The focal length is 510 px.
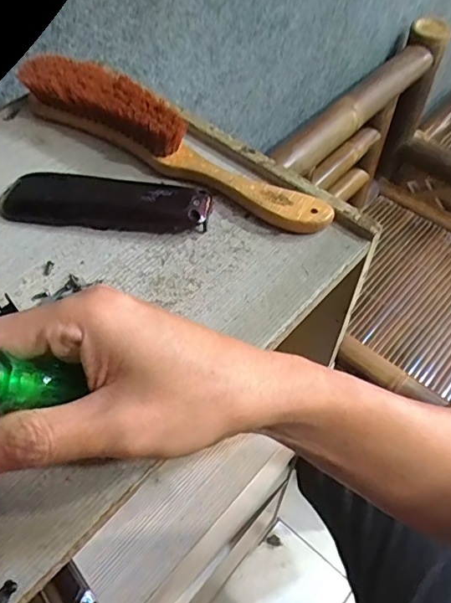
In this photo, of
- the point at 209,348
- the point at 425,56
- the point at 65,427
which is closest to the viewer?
the point at 65,427

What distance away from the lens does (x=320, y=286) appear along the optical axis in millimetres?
322

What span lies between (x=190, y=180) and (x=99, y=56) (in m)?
0.226

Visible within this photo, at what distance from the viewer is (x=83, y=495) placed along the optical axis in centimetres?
25.4

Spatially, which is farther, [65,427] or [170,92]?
[170,92]

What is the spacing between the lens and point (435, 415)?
297 millimetres

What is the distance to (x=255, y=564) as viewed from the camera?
3.437 feet

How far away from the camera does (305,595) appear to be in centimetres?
102.5

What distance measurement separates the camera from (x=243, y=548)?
1.057 metres

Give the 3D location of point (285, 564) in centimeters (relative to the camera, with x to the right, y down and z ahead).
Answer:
(12.3, 53.8, 105.0)

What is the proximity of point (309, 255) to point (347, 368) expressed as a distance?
0.559m

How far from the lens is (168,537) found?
0.497 m

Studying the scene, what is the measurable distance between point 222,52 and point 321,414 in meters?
0.530

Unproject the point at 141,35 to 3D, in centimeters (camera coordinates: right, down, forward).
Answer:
(-8.6, -27.3, 52.8)

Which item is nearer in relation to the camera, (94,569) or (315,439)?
(315,439)

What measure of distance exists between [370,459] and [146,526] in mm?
304

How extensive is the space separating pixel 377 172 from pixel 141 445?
105.8 cm

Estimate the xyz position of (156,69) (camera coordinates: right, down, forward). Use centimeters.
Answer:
(-7.7, -25.8, 57.3)

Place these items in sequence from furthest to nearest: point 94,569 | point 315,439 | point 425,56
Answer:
point 425,56, point 94,569, point 315,439

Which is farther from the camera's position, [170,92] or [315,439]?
[170,92]

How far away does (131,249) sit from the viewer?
340 millimetres

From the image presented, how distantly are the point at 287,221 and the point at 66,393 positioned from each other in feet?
0.613

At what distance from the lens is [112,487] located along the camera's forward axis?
0.839 ft
